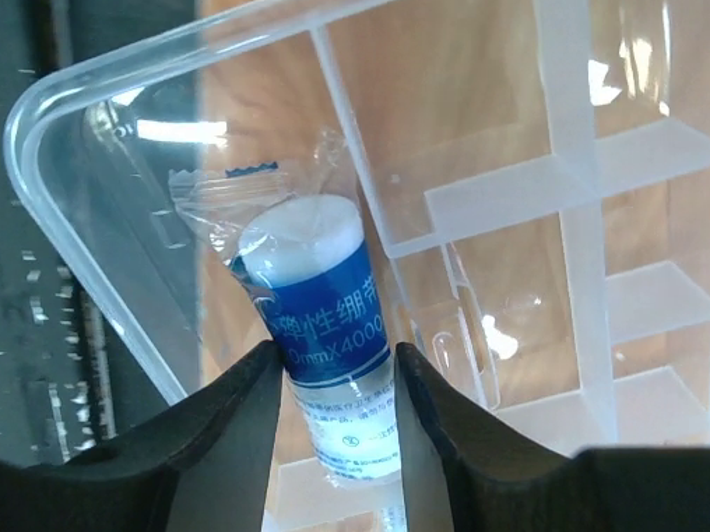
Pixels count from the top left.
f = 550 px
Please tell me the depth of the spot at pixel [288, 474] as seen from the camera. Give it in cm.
Roughly 20 centimetres
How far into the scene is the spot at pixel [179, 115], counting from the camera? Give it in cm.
Roughly 14 centimetres
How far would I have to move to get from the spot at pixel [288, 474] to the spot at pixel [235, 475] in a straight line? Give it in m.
Roughly 0.12 metres
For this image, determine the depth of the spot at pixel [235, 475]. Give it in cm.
Roughly 9 centimetres
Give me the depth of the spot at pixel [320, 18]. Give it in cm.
Roughly 12 centimetres
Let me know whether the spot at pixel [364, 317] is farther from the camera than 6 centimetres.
Yes
